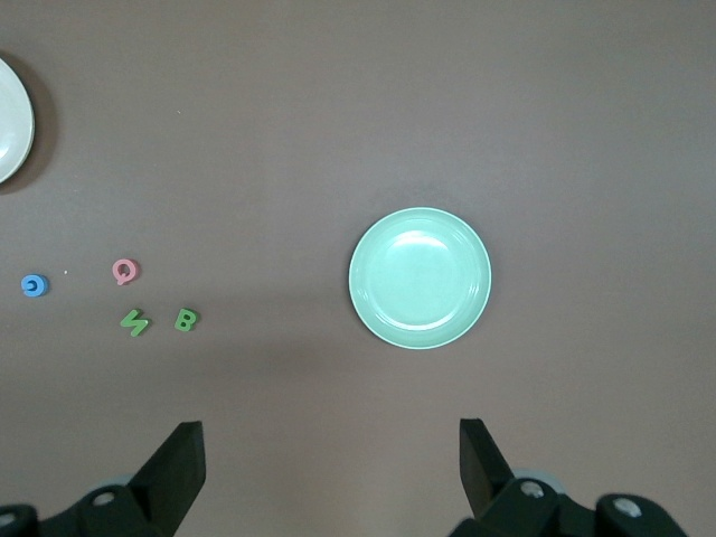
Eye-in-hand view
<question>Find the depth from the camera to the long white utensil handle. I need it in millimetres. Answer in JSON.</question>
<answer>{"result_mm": null}</answer>
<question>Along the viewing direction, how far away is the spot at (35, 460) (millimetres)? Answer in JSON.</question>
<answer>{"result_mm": 638}</answer>
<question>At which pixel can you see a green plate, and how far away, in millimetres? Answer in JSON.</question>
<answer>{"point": [420, 279], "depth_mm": 616}</answer>
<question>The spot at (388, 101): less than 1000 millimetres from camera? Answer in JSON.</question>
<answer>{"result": true}</answer>
